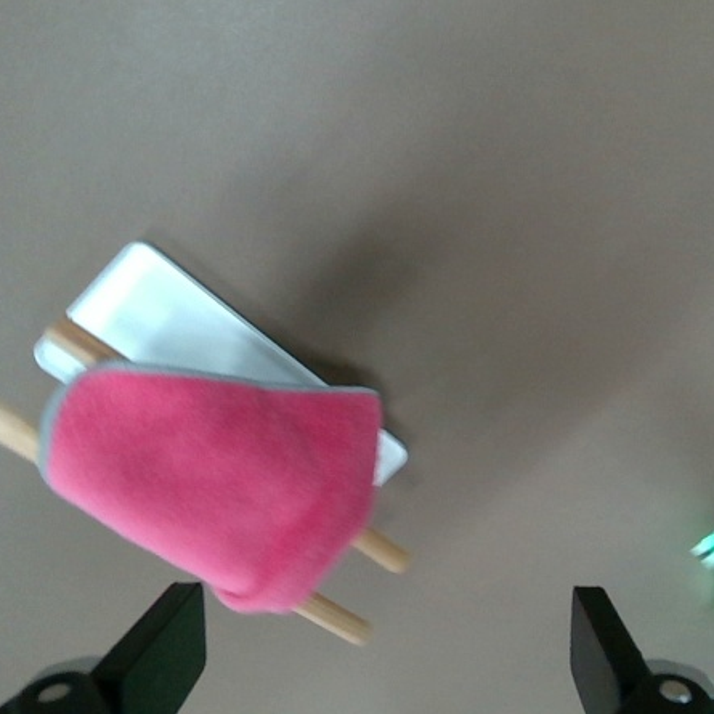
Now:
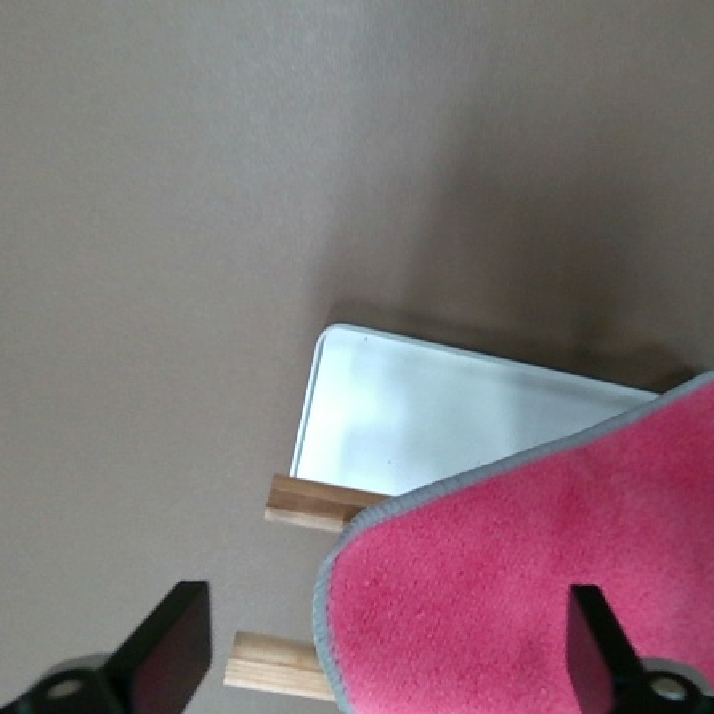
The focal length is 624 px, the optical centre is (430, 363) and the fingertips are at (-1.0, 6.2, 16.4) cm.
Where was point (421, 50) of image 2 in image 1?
[287, 113]
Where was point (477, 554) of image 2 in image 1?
[169, 415]
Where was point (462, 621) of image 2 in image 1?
[141, 448]
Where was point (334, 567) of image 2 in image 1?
[78, 383]
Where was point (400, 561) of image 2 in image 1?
[120, 399]
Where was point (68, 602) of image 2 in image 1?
out of view
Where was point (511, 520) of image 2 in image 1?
[199, 406]
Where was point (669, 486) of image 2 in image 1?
[302, 433]
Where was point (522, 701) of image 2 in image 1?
[155, 505]
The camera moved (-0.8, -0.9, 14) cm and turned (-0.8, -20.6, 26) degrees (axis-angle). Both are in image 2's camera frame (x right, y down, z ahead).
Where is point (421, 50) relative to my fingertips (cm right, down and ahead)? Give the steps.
Same point in image 1: (287, 113)
Lens distortion: small
With the camera's turn undone = (287, 113) rotated by (0.8, 20.6, -26) degrees = (413, 150)
Shift in y = 150 - 50 = 100 px
Pixels from centre = 150 - 363 = -213 px
Depth = (focal length · move down - pixels from centre · move ahead) / shift = (624 · (-0.9) - (-213) · 14) / 100 = (-561.6 - (-2982)) / 100 = 2420.4 / 100 = 24.2 cm
Right of the camera = (x - centre x) · depth / focal length = (421 - 430) · 24.2 / 624 = -0.3 cm
Down from the camera = (y - centre y) · depth / focal length = (50 - 363) · 24.2 / 624 = -12.1 cm
Offset = (right, down, depth) - fingertips = (-0.3, -12.1, 24.2) - (-1.0, 6.2, 16.4) = (0.7, -18.3, 7.8) cm
Would closing now pinch that exact spot? no
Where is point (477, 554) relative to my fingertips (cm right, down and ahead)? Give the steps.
Same point in image 1: (169, 415)
Lens distortion: small
With the camera's turn undone = (169, 415) rotated by (0.8, 20.6, -26) degrees = (443, 456)
Shift in y = 456 - 554 = -98 px
Pixels from centre = 456 - 363 = 93 px
Depth = (focal length · move down - pixels from centre · move ahead) / shift = (624 · (-0.9) - 93 · 14) / (-98) = (-561.6 - 1302) / (-98) = -1863.6 / (-98) = 19.0 cm
Right of the camera = (x - centre x) · depth / focal length = (477 - 430) · 19.0 / 624 = 1.4 cm
Down from the camera = (y - centre y) · depth / focal length = (554 - 363) · 19.0 / 624 = 5.8 cm
Offset = (right, down, depth) - fingertips = (1.4, 5.8, 19.0) - (-1.0, 6.2, 16.4) = (2.4, -0.4, 2.6) cm
Would closing now pinch that exact spot? no
